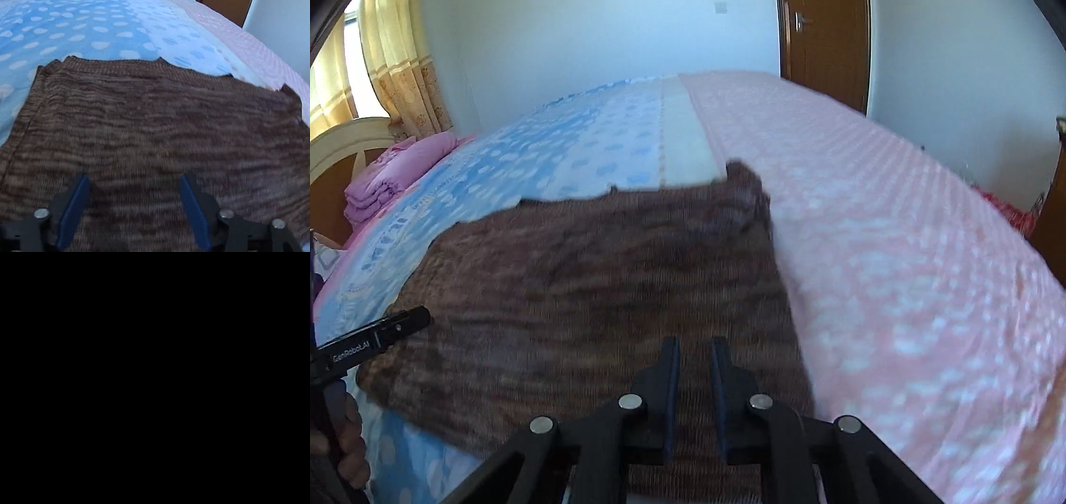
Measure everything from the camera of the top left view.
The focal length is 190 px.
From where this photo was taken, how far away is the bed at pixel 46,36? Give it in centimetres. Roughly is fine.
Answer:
29 centimetres or so.
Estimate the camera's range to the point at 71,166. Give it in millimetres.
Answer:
Its depth is about 120 millimetres.
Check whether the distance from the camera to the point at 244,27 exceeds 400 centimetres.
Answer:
no
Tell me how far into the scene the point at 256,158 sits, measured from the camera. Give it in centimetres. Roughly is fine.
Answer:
Around 16 centimetres.
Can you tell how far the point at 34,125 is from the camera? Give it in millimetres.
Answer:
Approximately 135 millimetres.
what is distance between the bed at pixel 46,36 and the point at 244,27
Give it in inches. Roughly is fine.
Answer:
114 inches
